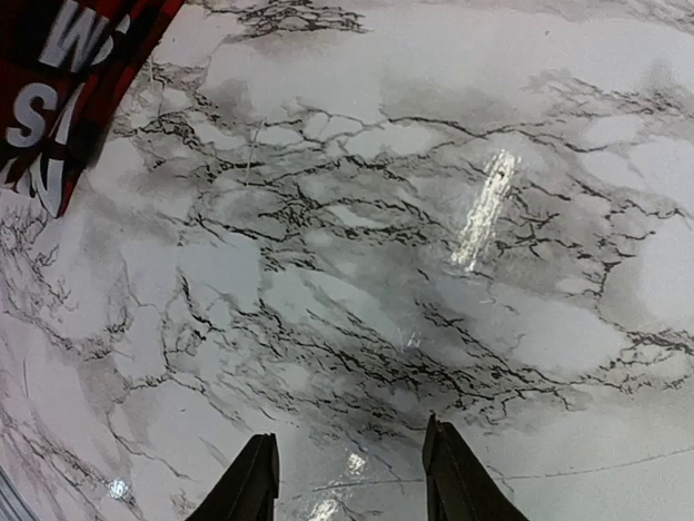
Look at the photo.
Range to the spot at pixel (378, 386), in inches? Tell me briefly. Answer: From the viewpoint of this photo, the spot at pixel (378, 386) is 5.2 in away.
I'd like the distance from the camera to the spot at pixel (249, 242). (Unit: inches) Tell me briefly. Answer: Looking through the camera, the spot at pixel (249, 242) is about 5.9 in away.
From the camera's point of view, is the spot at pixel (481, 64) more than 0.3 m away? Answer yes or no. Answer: No.
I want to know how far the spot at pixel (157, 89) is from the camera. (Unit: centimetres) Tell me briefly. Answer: The range from the camera to the spot at pixel (157, 89) is 17.3 cm.
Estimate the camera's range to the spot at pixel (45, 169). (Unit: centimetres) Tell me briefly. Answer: From where the picture was taken, the spot at pixel (45, 169) is about 16.6 cm away.
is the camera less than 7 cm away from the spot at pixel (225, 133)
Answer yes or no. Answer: No.
